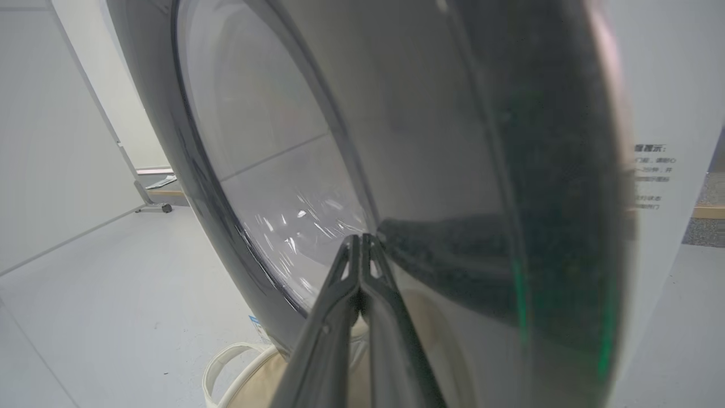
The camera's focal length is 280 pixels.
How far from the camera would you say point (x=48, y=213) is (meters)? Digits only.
1.391
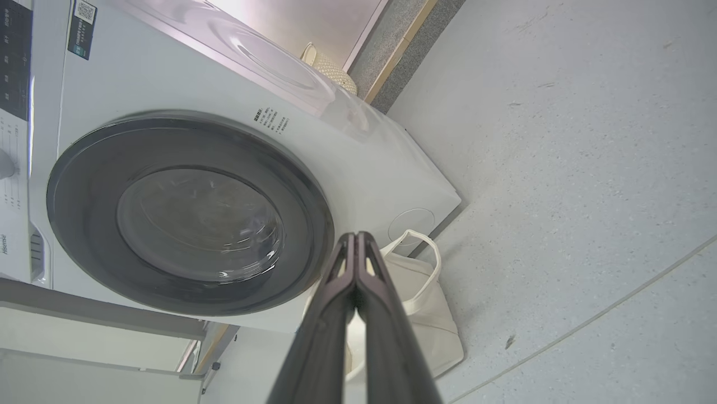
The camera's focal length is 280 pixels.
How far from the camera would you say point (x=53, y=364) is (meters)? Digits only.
1.659
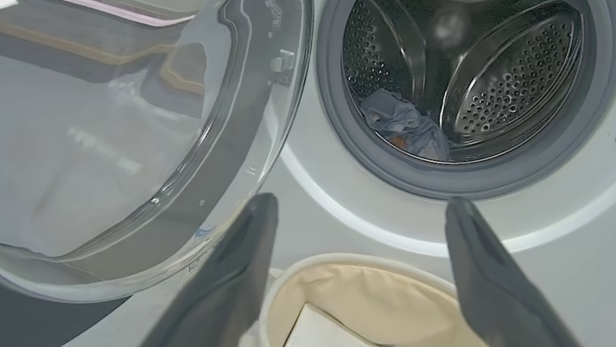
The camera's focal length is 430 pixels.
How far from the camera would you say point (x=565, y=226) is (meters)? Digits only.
0.488
